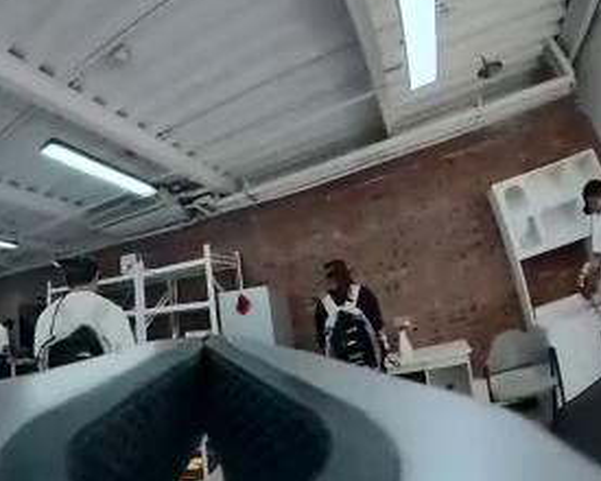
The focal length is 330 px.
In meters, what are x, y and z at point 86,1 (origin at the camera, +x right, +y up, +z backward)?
(-1.059, 1.240, -1.173)

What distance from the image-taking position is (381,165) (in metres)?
3.377

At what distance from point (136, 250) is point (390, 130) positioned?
3565 mm

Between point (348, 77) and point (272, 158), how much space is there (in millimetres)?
1375

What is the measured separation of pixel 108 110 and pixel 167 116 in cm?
49.4

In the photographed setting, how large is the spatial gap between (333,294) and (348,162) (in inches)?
52.79

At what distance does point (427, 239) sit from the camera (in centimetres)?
318.1

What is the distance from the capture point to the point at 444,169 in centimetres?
318.5

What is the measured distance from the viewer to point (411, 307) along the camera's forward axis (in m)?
3.154

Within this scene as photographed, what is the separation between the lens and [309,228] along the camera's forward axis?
11.641ft

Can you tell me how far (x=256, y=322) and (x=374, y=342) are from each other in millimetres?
1151

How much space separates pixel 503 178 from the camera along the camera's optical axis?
3.017 meters

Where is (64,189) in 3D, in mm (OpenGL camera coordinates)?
(-2703, 519, -3134)

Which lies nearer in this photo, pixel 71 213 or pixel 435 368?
pixel 435 368

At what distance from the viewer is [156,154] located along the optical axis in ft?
8.535

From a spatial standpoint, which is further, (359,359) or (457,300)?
(457,300)

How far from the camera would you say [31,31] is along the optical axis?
1.199 meters

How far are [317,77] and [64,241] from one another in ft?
14.462

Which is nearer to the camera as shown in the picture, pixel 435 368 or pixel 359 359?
pixel 359 359

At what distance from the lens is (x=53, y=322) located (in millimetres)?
1334

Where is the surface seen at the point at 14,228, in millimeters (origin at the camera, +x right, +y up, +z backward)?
(-4306, 5, -3837)

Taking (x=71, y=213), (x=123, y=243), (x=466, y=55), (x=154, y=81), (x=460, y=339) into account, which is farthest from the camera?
(x=123, y=243)

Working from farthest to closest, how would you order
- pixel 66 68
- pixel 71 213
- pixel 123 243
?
pixel 123 243 → pixel 71 213 → pixel 66 68
